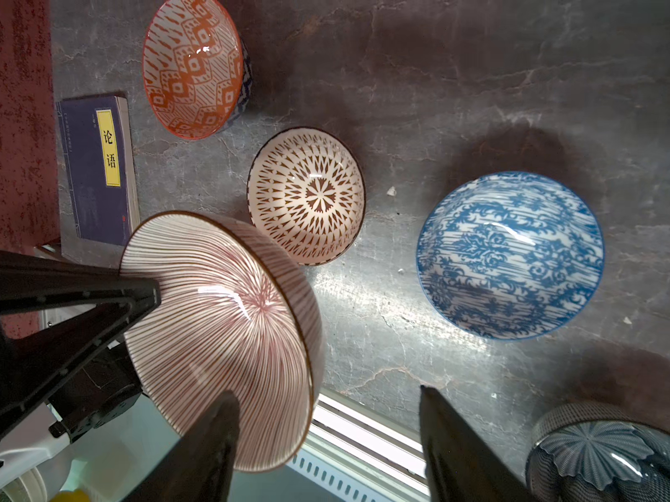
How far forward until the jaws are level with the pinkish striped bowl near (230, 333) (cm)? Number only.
6.8
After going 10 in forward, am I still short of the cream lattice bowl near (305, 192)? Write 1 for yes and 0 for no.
0
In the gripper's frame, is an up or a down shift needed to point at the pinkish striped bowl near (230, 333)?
down
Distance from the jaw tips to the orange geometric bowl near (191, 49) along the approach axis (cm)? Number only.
28.4
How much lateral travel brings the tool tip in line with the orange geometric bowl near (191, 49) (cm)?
14.1 left
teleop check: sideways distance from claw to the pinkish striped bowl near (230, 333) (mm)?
58 left
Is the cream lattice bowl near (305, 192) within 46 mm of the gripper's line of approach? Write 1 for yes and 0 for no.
1
